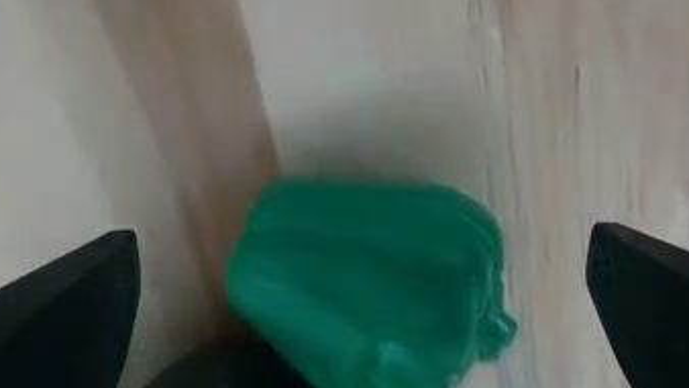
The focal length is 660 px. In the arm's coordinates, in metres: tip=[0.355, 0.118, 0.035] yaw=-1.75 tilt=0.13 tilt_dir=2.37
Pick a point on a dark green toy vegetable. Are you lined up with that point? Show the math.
Dark green toy vegetable: at (365, 303)
Where the gripper would land: (359, 192)
Offset right in the image ≈ 0.002 m
Offset up in the image ≈ -0.014 m
Image right, in the arm's axes = (cos(yaw), sin(yaw)) = (cos(-1.75), sin(-1.75)) = (-0.178, -0.984)
Image up, in the arm's axes = (-sin(yaw), cos(yaw)) = (0.984, -0.178)
Move = offset right × image right + offset up × image up = 0.002 × (-0.178, -0.984) + (-0.014) × (0.984, -0.178) = (-0.014, 0.001) m
Goal = tip + move = (0.355, 0.118) + (-0.014, 0.001) = (0.341, 0.119) m
Length of the move = √((-0.014)² + 0.001²) = 0.014 m
Lined up (within 0.02 m)? 0.014 < 0.02, so yes
